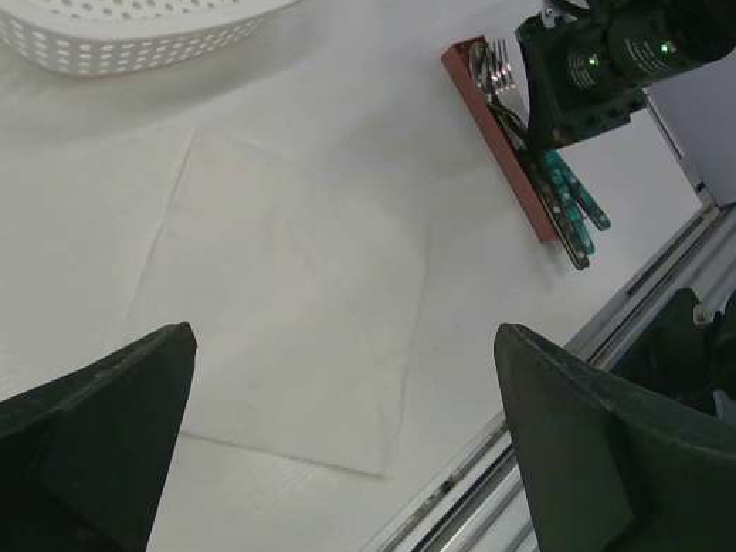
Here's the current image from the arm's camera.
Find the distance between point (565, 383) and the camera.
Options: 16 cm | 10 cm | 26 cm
10 cm
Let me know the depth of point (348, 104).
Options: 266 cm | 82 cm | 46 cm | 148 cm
46 cm
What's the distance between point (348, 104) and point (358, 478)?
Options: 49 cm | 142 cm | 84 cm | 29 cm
29 cm
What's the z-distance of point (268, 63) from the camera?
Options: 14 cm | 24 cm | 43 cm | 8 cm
43 cm
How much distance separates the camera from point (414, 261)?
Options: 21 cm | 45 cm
45 cm
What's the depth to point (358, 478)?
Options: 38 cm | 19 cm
38 cm
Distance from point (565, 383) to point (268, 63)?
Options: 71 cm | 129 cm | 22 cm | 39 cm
39 cm
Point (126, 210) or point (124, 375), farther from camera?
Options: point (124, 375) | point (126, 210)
point (126, 210)
